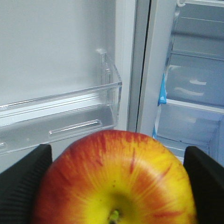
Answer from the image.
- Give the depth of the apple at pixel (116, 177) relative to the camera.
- ~9.2 centimeters
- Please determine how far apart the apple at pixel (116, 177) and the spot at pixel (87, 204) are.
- ~1.4 centimeters
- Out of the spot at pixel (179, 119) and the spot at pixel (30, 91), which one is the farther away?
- the spot at pixel (179, 119)
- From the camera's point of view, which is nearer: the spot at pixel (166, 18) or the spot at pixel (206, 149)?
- the spot at pixel (166, 18)
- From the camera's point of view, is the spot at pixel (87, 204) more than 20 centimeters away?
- nope
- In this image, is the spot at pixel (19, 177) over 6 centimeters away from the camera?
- yep
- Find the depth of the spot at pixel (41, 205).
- ~9.3 centimeters
